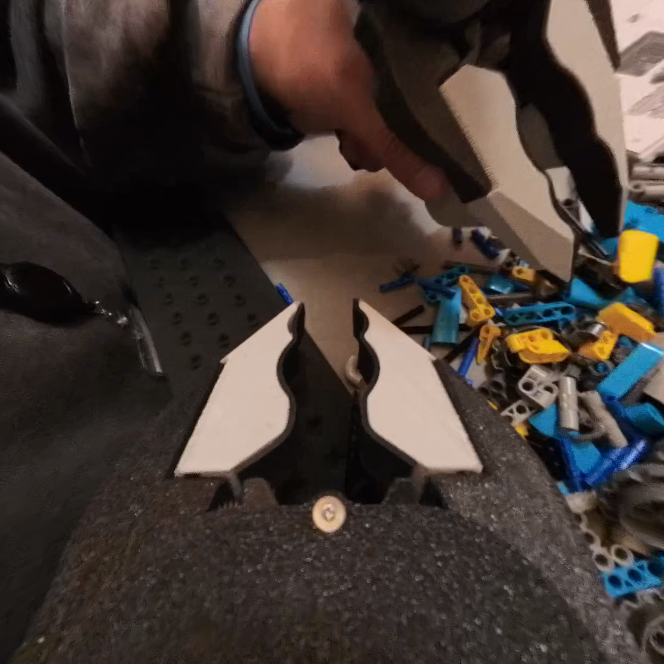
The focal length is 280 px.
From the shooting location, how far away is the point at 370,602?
4.1 centimetres

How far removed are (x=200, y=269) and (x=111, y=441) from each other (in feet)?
0.440

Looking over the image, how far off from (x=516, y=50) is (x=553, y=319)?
4.74 inches

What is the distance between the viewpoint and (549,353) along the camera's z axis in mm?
138

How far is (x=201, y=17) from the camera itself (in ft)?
0.480

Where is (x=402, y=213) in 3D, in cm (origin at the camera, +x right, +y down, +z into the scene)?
(5.3, -9.1, 21.7)

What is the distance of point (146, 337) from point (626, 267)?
0.983 feet

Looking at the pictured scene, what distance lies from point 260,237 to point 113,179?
4.87 inches

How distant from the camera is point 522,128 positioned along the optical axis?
135mm

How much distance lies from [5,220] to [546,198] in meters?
0.273

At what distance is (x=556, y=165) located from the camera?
13.4cm

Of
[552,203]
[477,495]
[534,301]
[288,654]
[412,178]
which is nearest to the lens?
[288,654]

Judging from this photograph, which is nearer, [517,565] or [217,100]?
[517,565]

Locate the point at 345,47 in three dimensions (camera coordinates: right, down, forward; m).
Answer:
(0.006, -0.123, 0.122)

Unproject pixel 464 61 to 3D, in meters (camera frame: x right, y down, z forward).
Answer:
(0.046, -0.094, 0.099)

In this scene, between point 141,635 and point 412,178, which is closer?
point 141,635

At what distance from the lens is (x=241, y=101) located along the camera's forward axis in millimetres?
165

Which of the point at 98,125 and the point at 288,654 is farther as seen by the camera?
the point at 98,125

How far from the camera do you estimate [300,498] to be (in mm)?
150

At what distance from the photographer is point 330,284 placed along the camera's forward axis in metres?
0.214

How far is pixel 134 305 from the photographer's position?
23.0 cm

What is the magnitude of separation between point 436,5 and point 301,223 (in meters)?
0.165

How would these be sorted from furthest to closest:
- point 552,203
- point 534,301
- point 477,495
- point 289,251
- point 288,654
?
point 289,251 > point 534,301 > point 552,203 > point 477,495 > point 288,654
